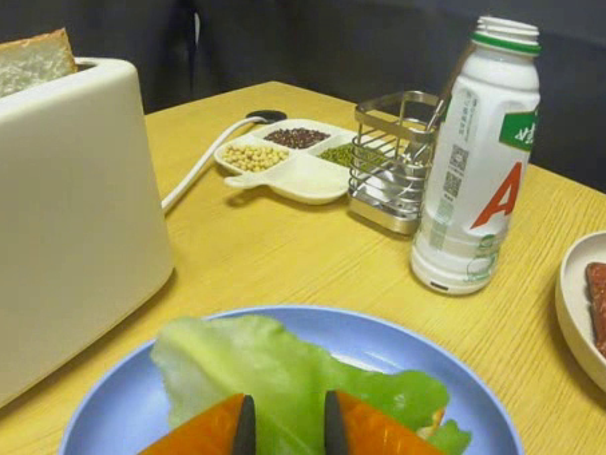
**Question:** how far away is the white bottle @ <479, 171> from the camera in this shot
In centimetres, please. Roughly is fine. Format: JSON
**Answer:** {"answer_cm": 23}

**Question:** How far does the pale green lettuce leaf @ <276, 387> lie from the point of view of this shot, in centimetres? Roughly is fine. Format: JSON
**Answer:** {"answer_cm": 15}

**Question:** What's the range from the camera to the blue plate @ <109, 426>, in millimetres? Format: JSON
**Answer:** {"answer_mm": 167}

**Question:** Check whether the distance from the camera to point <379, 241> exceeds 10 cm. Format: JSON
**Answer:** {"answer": true}

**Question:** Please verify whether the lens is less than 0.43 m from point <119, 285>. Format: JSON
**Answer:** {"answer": true}

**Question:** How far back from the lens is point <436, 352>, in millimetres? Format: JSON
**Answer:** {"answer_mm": 196}

